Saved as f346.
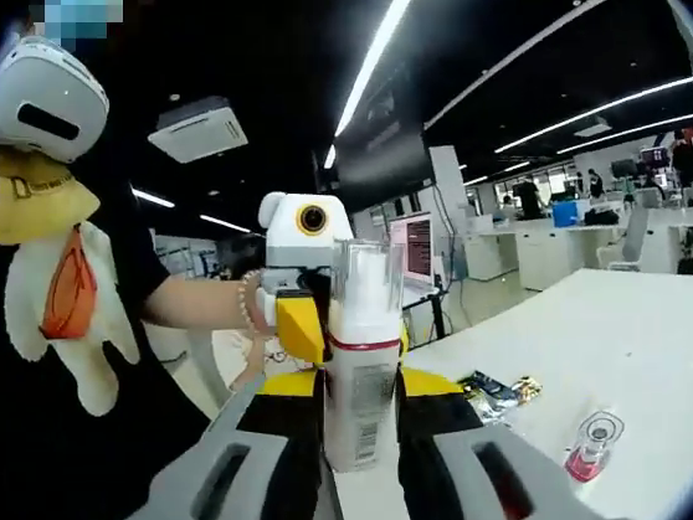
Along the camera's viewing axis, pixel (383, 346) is 9.7 cm out.
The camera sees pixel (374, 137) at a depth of 79.0 cm.
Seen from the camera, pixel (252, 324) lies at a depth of 26.6 cm.
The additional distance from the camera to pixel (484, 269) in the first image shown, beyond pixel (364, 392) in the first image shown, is 339.6 cm.
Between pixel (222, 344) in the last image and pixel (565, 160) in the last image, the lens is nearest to pixel (222, 344) in the last image.
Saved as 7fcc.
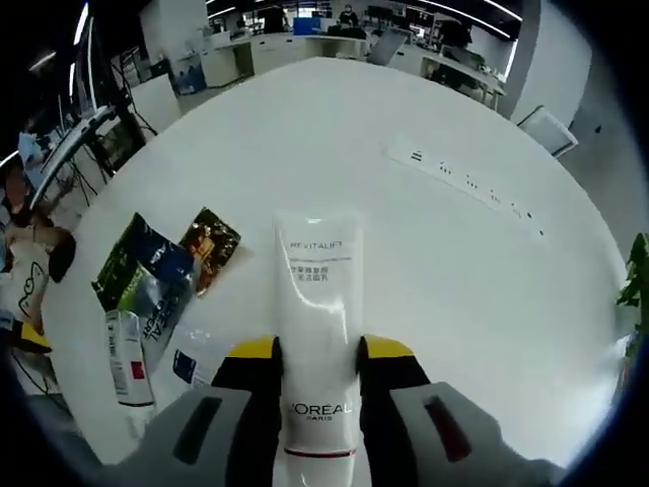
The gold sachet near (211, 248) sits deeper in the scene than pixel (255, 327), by 2.3 cm.
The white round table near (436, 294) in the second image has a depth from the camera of 15.6 cm.
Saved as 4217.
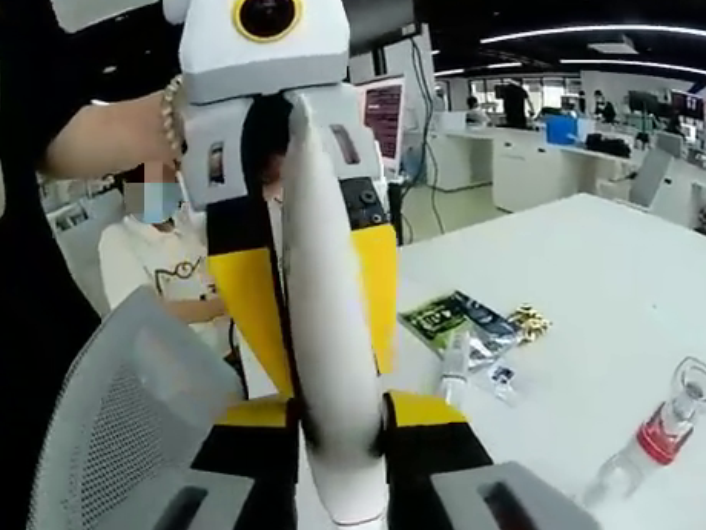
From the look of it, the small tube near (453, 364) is 33.3 cm from the camera.
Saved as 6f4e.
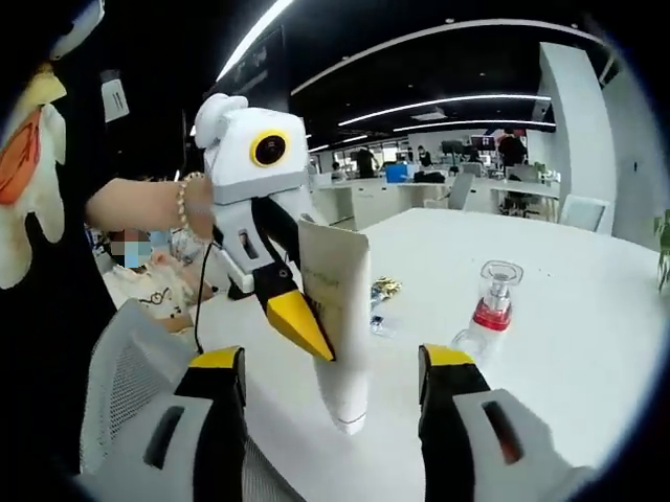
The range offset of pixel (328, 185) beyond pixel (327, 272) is 349.8 cm.
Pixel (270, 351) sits 33.8 cm from the camera.
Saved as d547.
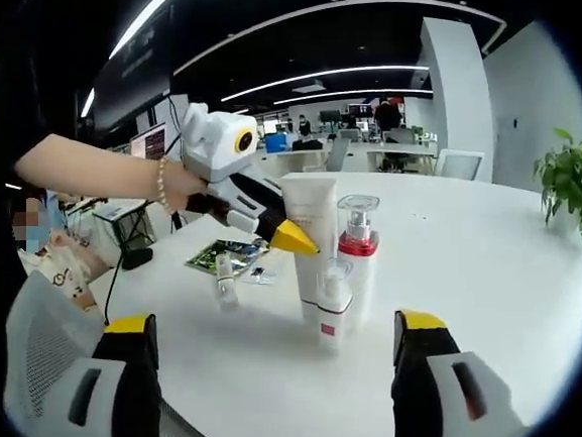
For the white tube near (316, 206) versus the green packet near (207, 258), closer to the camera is the white tube.
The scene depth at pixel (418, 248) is 38.6 cm.
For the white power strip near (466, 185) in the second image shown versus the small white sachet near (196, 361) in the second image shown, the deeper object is the white power strip.
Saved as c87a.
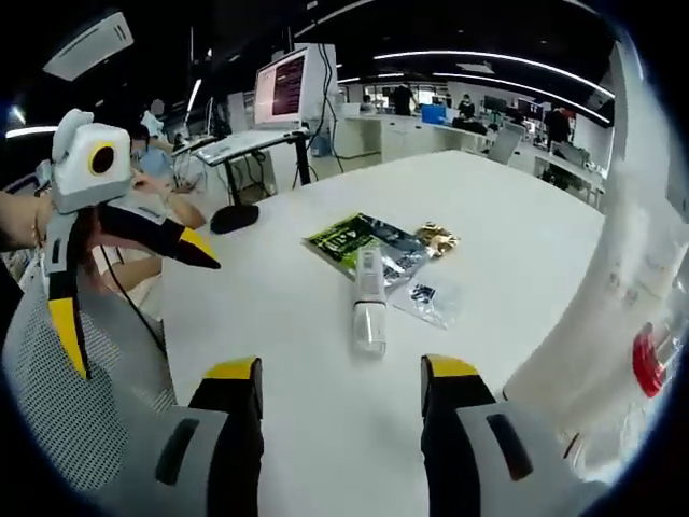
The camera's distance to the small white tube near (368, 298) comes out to 19.9 cm.
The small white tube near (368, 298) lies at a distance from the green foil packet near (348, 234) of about 15.8 cm.
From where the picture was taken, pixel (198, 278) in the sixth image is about 28.5 cm away.
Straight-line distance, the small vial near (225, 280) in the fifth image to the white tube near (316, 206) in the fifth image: 21.3 cm.
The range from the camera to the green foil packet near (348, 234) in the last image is 33.8 cm.
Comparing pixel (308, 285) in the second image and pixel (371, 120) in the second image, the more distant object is pixel (371, 120) in the second image.
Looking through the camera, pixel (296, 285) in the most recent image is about 26.4 cm away.
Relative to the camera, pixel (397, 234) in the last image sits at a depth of 32.6 cm.
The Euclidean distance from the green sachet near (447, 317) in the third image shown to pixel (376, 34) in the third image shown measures 53.7 cm.
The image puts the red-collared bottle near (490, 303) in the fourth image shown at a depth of 15.3 cm.
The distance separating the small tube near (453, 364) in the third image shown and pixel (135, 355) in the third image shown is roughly 32.6 cm.
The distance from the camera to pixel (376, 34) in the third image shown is 51.8 cm.
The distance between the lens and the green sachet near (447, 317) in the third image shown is 45.8 cm.
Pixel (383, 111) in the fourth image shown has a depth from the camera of 436.4 cm.
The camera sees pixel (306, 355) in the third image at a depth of 8.6 cm.
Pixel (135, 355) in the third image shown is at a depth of 24.9 cm.
